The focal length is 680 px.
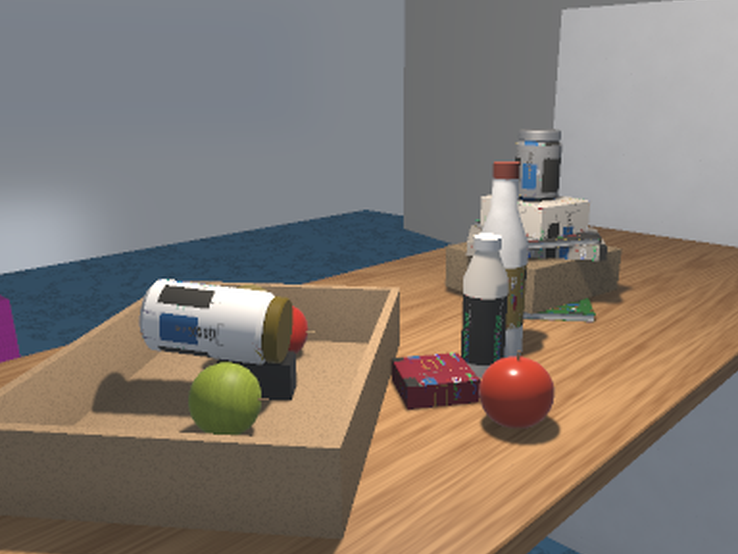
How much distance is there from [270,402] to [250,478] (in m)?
0.218

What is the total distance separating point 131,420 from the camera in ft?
2.190

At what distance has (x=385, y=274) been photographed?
119.7 cm

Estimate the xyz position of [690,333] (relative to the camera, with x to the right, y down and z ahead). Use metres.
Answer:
(0.431, 0.075, 0.888)

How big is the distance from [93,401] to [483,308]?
0.418 metres

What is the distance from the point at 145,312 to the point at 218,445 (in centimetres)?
23.5

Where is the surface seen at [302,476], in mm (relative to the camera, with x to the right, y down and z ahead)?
(-47, 141, 475)

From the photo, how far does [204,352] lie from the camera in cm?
67.6

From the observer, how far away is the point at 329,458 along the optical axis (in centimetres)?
46.9

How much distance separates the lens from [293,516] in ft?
1.594

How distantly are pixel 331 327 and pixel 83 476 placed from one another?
0.405 meters

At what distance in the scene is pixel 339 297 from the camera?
0.851 meters

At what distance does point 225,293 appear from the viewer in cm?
67.6

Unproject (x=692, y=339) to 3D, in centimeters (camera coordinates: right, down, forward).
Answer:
(42.3, 8.1, 86.7)

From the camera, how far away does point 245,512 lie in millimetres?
491

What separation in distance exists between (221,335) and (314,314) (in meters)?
0.215

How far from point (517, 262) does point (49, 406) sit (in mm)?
506

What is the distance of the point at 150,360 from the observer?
81.6 cm
